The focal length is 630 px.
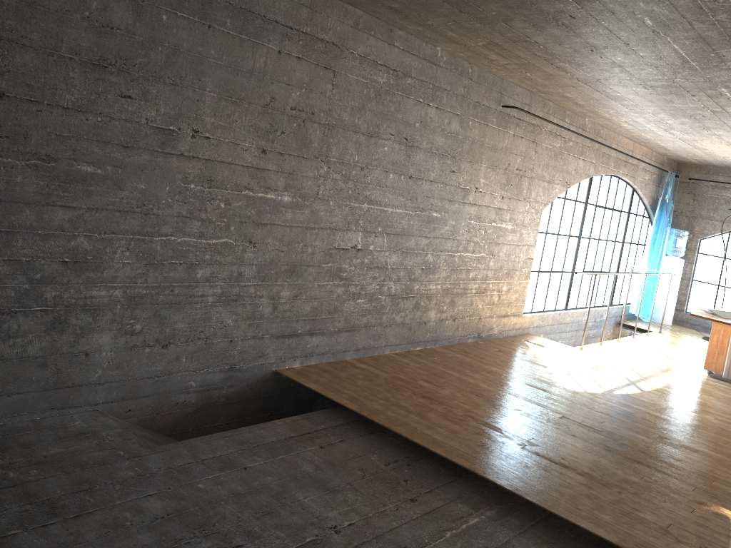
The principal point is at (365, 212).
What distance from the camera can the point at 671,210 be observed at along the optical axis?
31.9ft

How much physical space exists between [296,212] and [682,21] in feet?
8.31

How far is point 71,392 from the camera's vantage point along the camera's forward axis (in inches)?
128

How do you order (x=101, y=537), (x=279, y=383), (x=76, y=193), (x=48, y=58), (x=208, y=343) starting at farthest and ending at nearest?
1. (x=279, y=383)
2. (x=208, y=343)
3. (x=76, y=193)
4. (x=48, y=58)
5. (x=101, y=537)

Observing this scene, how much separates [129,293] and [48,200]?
2.20ft

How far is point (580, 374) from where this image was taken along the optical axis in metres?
5.61

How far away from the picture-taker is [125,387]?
348cm

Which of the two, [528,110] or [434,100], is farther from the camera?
[528,110]

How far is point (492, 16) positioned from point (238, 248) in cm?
214

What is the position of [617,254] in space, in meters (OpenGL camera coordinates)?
(11.11, -1.84, -27.81)

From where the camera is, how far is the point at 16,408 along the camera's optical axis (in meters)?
3.06

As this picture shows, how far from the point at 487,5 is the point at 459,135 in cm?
181

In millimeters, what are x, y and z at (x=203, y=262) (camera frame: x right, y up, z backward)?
(-958, -296, -3715)

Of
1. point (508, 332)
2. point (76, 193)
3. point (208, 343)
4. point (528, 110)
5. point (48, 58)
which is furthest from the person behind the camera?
point (508, 332)

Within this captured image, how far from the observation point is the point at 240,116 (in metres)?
3.74

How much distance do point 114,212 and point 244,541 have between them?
173 centimetres

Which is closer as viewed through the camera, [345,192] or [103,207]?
[103,207]

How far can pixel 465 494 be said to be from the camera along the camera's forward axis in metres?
3.13

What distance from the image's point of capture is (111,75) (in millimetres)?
3133

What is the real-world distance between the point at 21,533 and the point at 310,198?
2524 millimetres

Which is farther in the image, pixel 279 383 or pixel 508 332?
pixel 508 332

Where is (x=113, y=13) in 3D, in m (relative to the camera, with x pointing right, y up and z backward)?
(-1.24, 0.98, -3.09)

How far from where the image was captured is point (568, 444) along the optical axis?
3.84 meters
